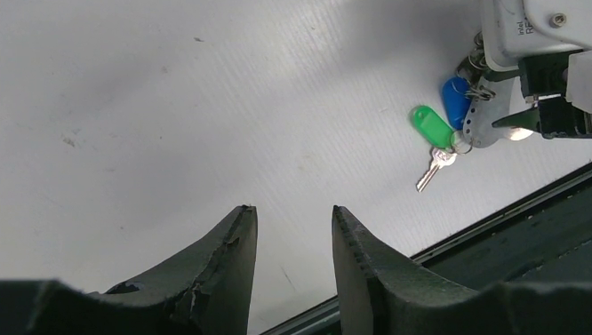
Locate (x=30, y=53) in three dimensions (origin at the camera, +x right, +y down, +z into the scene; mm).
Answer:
(-201, -86, 291)

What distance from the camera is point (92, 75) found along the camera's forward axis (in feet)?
0.98

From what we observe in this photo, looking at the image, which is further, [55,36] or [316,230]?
[316,230]

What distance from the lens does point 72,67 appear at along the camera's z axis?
0.30m

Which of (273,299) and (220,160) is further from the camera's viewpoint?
(273,299)

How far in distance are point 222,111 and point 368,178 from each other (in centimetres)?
14.2

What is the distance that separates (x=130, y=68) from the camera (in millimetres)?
301

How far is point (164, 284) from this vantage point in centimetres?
7.3

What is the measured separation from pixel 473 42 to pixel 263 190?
21.8 centimetres

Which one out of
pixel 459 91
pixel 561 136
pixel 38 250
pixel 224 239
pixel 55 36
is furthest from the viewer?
pixel 38 250

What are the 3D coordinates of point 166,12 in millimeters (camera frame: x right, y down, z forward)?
(-97, -117, 290)

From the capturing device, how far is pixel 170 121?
0.32m

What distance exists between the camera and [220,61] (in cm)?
30.5

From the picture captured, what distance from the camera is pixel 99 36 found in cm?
29.1

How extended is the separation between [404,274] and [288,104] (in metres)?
0.25

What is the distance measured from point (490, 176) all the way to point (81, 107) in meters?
0.36

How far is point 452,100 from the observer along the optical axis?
329 mm

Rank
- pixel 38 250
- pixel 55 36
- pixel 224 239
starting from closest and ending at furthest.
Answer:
pixel 224 239
pixel 55 36
pixel 38 250

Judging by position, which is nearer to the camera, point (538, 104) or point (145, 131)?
point (538, 104)

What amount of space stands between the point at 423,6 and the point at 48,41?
291 mm

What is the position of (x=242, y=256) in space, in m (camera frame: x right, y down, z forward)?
(-0.015, 0.025, 0.110)

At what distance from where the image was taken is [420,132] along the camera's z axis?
0.34 m

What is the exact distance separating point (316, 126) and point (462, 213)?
0.561 ft
